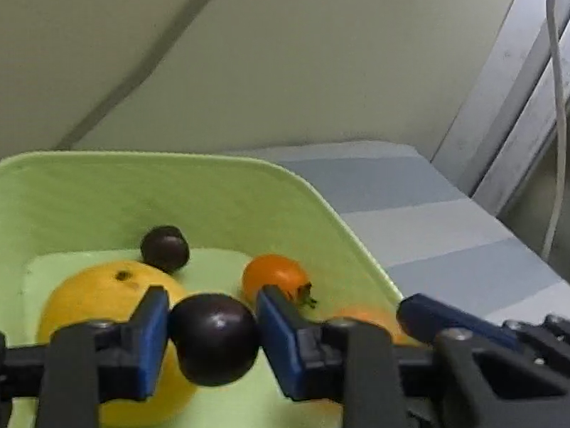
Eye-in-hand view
Identify whichever of the big yellow fruit and the green basket lies farther from the camera.
Answer: the green basket
Tell me the width of the dark plum in the real world. Use centimetres.
Answer: 2.2 centimeters
How far does the dark plum lie from the point of view of this shot, in centimetres?
Answer: 13.1 centimeters
Can you estimate how far the dark plum located at (214, 349) is from the green basket located at (138, 189), in centimetres?
Answer: 15.3 centimeters
